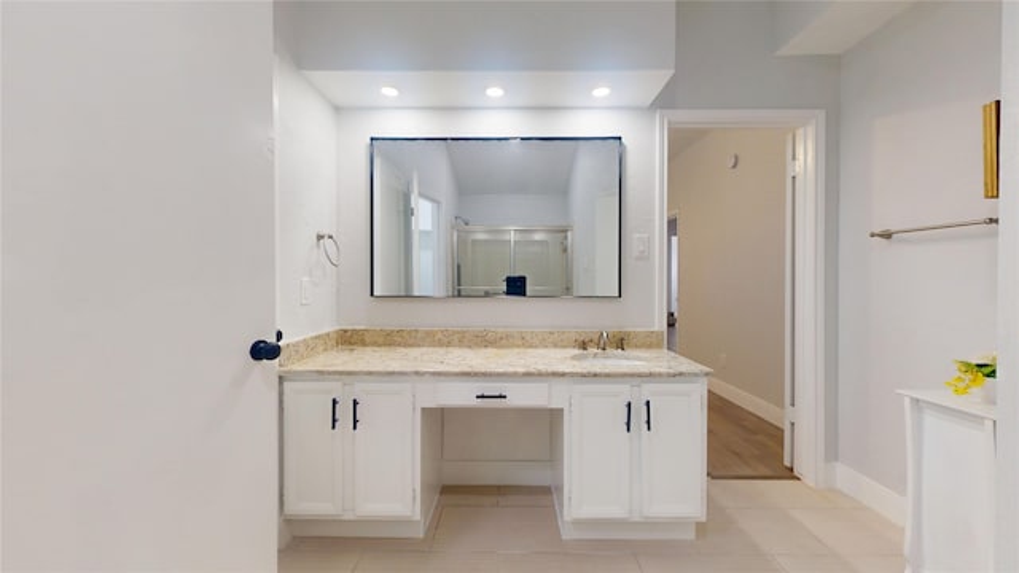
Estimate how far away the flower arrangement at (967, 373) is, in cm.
157.2
